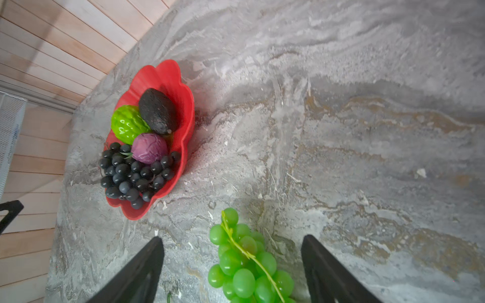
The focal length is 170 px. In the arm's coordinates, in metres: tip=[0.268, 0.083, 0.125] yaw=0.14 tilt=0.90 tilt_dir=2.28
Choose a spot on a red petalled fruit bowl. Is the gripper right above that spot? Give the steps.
Red petalled fruit bowl: at (162, 78)
Going straight down, the gripper lands at: (286, 221)
Gap right in the image ≈ -0.193 m
Gap up in the image ≈ 0.220 m
Image right, in the arm's axes = (cos(yaw), sin(yaw)) = (cos(0.14), sin(0.14)) = (0.990, 0.140)
Image up, in the arm's axes = (-sin(yaw), cos(yaw)) = (-0.140, 0.990)
Move = gap right × image right + gap up × image up = -0.193 × (0.990, 0.140) + 0.220 × (-0.140, 0.990) = (-0.222, 0.191) m
Target = tip + move = (0.268, 0.083) + (-0.222, 0.191) = (0.046, 0.274) m
Length of the move = √((-0.222)² + 0.191²) = 0.293 m
Lined up (within 0.02 m)? 0.293 ≥ 0.02, so no
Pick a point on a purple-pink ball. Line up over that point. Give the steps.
Purple-pink ball: at (149, 147)
Going straight down, the gripper lands at: (286, 221)
Gap right in the image ≈ -0.195 m
Gap up in the image ≈ 0.095 m
Image right, in the arm's axes = (cos(yaw), sin(yaw)) = (cos(0.14), sin(0.14)) = (0.990, 0.140)
Image up, in the arm's axes = (-sin(yaw), cos(yaw)) = (-0.140, 0.990)
Move = gap right × image right + gap up × image up = -0.195 × (0.990, 0.140) + 0.095 × (-0.140, 0.990) = (-0.206, 0.067) m
Target = tip + move = (0.268, 0.083) + (-0.206, 0.067) = (0.062, 0.150) m
Length of the move = √((-0.206)² + 0.067²) = 0.217 m
Lined up before the move (within 0.02 m)? 0.217 ≥ 0.02, so no
